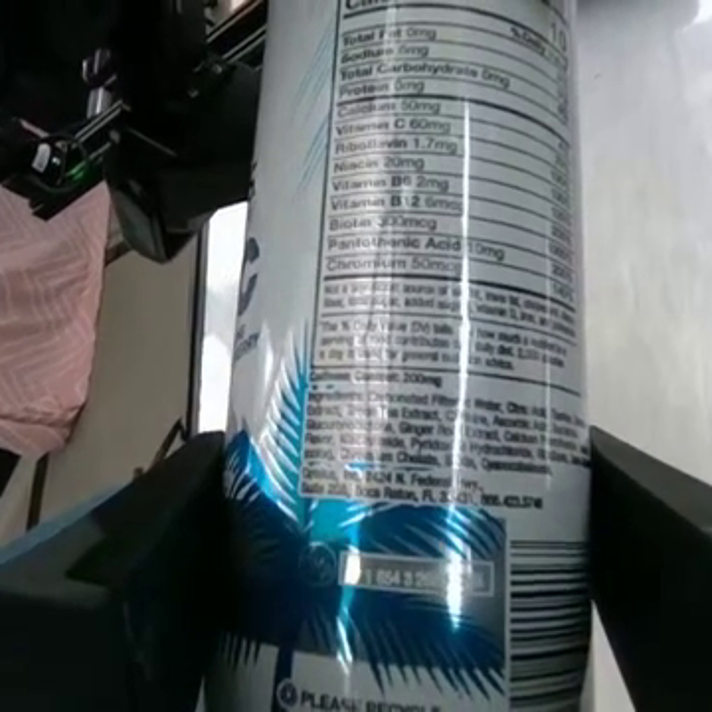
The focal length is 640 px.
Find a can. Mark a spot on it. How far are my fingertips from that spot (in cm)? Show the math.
Where the fingertips would meet: at (398, 465), depth ≈ 10.9 cm
Can: at (408, 455), depth ≈ 7.7 cm
Forward = object depth − fingertip depth = 7.7 − 10.9 = -3.2 cm
Right of the fingertips ≈ -0.2 cm
Down from the fingertips ≈ -0.7 cm
Straight-line distance = √(forward² + right² + down²) = √((-3.2)² + (-0.2)² + (-0.7)²) = 3.3 cm
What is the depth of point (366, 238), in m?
0.08
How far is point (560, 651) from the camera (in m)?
0.08
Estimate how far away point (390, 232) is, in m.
0.08
